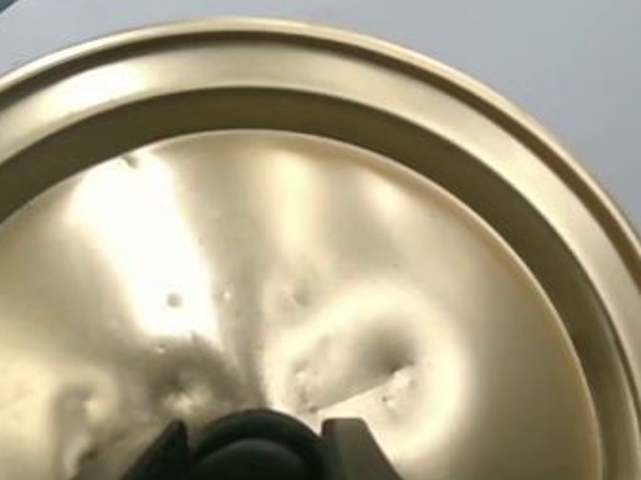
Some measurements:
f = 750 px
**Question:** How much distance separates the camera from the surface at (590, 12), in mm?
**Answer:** The surface at (590, 12) sits about 452 mm away.

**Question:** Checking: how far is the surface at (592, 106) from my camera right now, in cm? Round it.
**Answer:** 46 cm or so.

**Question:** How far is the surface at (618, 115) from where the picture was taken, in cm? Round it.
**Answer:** Approximately 46 cm.

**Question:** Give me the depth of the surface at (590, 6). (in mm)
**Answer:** Approximately 452 mm.

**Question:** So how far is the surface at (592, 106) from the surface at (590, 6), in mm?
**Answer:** approx 59 mm

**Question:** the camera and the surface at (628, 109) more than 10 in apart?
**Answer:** yep

